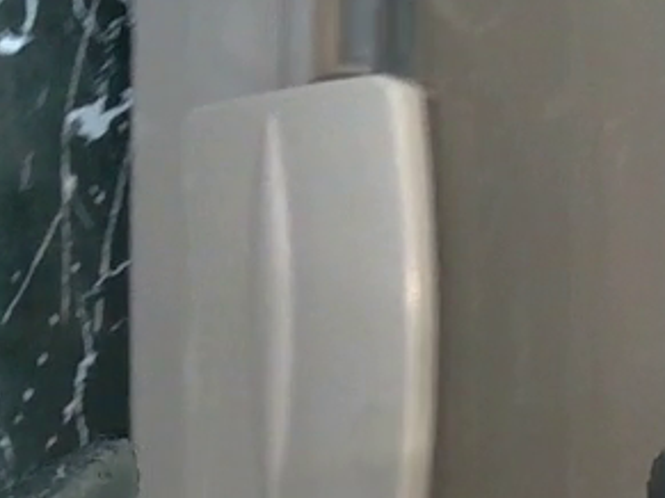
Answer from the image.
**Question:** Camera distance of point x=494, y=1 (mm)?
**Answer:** Close to 187mm.

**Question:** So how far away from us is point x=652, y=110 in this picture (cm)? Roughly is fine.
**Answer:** Maybe 17cm.

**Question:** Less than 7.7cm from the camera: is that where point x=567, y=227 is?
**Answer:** No.

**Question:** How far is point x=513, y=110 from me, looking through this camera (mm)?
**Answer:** About 183mm.

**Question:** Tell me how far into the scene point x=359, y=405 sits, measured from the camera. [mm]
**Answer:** Its depth is about 180mm.

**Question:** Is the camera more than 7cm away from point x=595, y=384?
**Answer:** Yes.

